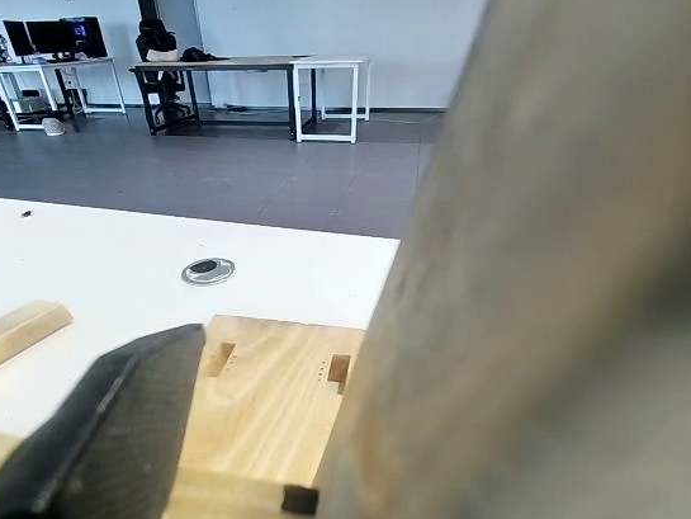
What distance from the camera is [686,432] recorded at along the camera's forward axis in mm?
37

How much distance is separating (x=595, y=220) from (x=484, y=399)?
2.4 cm

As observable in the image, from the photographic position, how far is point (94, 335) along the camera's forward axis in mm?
299

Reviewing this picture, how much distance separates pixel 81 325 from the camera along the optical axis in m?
0.311

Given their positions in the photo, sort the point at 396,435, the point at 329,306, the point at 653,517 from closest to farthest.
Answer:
the point at 653,517 < the point at 396,435 < the point at 329,306

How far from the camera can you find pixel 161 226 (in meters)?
0.460

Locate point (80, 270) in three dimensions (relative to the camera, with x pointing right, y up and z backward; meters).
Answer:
(-0.271, -0.012, -0.381)

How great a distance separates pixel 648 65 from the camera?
0.196 feet

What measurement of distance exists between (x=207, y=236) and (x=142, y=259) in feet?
0.238

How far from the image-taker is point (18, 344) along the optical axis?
0.933 feet

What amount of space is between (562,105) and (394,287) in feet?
0.131

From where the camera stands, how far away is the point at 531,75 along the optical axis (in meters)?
0.071

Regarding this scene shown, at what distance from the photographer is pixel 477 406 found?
49 millimetres

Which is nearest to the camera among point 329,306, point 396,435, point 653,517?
point 653,517

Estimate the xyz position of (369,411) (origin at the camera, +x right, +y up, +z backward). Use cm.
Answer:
(0.4, -2.6, -6.5)

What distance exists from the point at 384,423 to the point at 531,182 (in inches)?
1.86

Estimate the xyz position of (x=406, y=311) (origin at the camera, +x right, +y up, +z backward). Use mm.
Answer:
(10, -9, -63)

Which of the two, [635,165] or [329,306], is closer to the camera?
[635,165]

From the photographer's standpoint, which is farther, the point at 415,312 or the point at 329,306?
the point at 329,306

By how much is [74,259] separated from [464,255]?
46.2 centimetres

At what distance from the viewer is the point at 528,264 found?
47 mm

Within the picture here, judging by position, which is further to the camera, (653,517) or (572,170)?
(572,170)

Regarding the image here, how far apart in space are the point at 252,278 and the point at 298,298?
0.188ft
